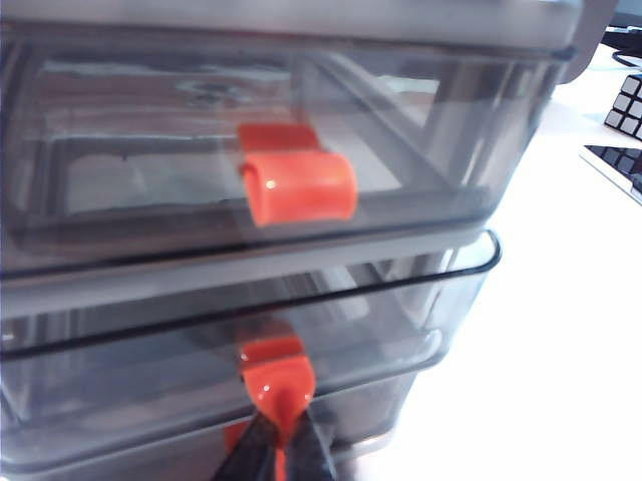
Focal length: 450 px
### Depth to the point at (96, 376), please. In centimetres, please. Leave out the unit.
9.9

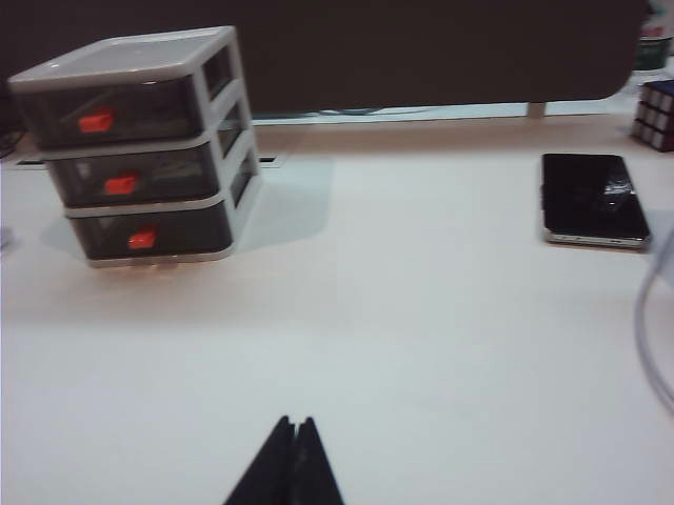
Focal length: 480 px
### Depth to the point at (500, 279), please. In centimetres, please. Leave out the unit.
34.7

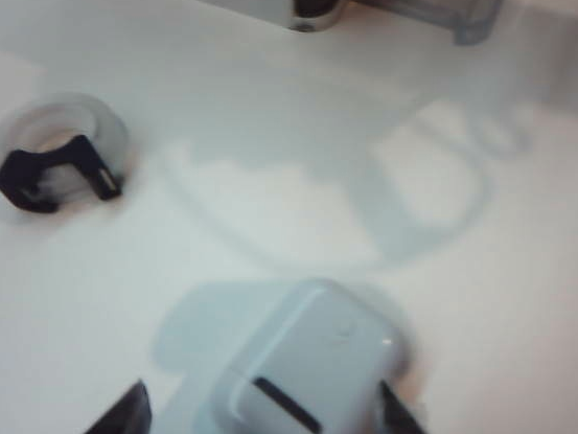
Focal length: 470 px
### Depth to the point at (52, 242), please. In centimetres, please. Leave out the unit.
18.3

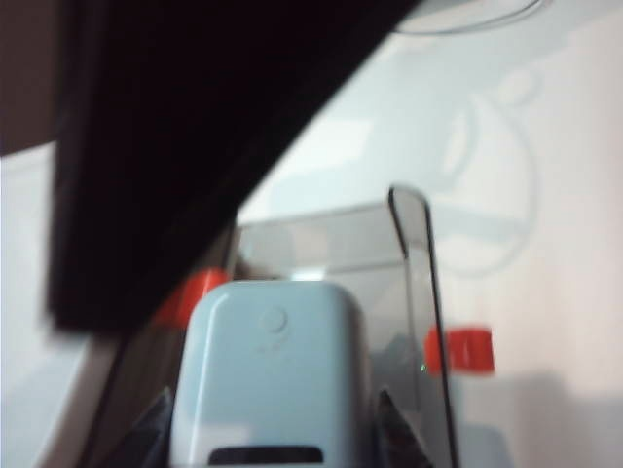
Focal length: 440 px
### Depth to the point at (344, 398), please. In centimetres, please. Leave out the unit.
9.5

